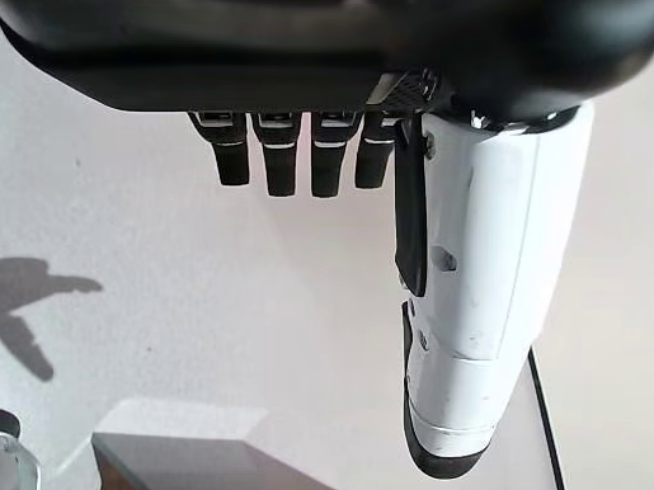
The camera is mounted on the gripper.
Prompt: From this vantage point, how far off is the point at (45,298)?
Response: Looks like 56.1 cm.

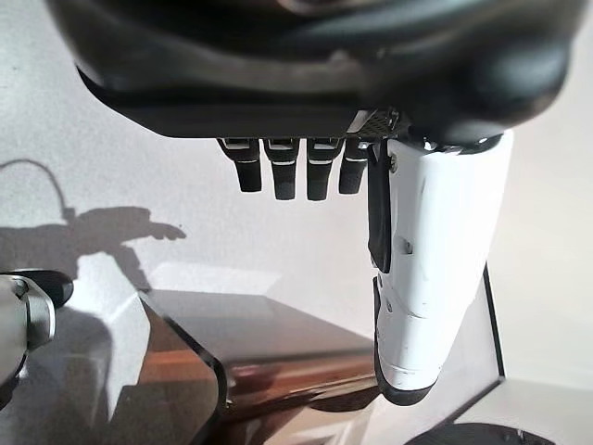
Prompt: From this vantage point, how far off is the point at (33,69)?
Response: Looks like 47.4 cm.

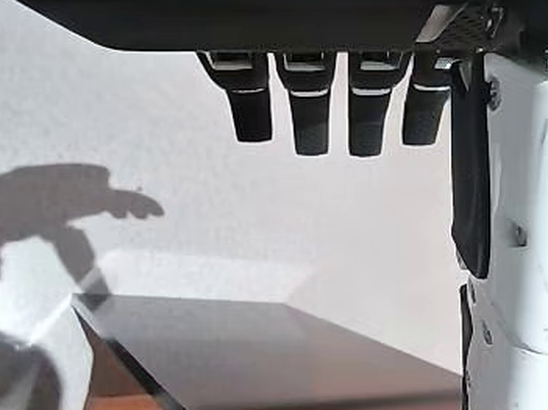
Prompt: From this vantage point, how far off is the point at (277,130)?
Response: Looks like 71.4 cm.

